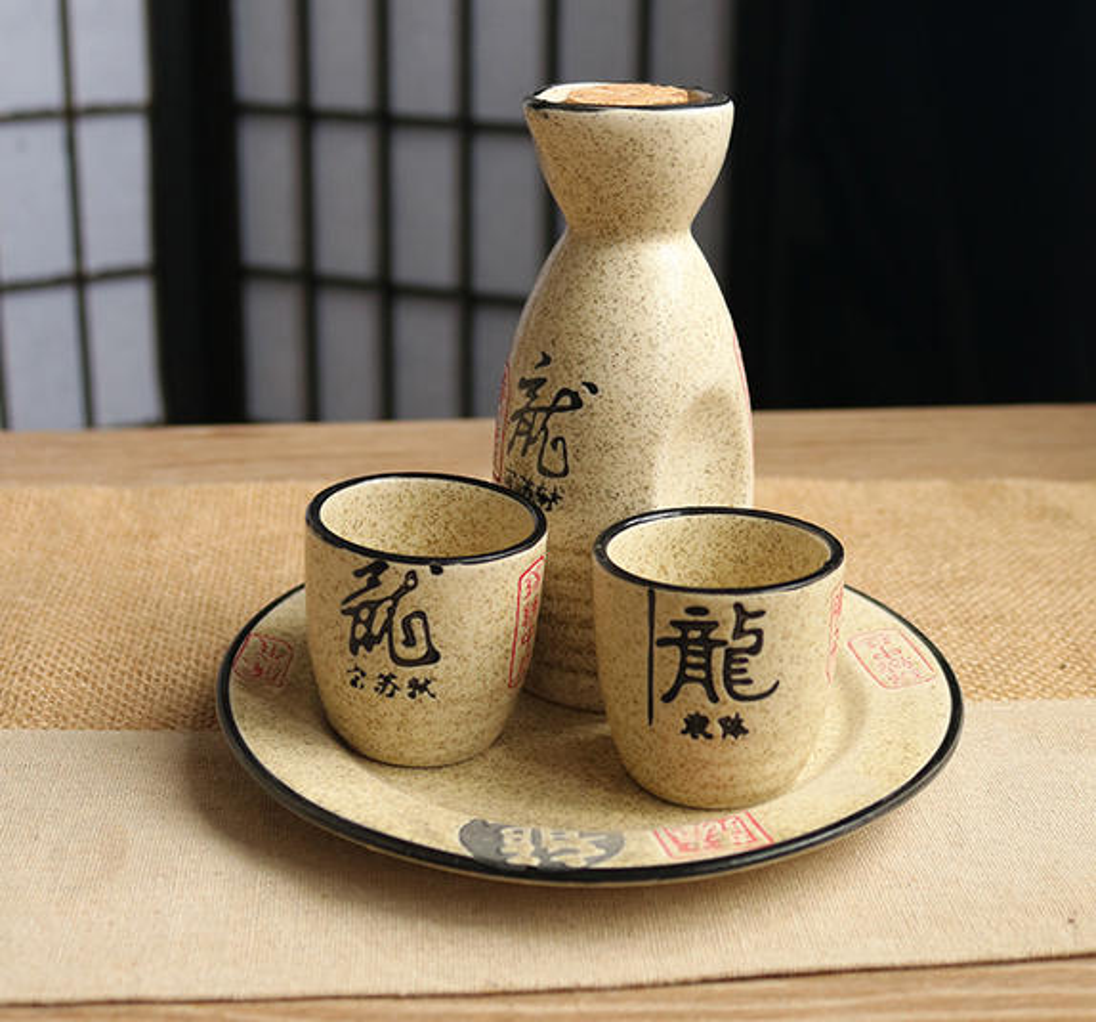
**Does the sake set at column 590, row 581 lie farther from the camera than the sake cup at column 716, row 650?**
Yes

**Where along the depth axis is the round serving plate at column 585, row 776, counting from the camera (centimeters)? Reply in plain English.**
The round serving plate at column 585, row 776 sits 43.6 cm from the camera.

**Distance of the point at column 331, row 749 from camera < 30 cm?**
No

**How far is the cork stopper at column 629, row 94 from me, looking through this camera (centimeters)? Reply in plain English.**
From where the picture was taken, the cork stopper at column 629, row 94 is about 45.5 cm away.

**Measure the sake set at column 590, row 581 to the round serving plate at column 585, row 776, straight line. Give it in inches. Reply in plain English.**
The 3D distance between the sake set at column 590, row 581 and the round serving plate at column 585, row 776 comes to 1.9 in.

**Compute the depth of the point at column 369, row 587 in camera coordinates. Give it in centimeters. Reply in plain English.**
From the viewpoint of this photo, the point at column 369, row 587 is 41.1 cm away.

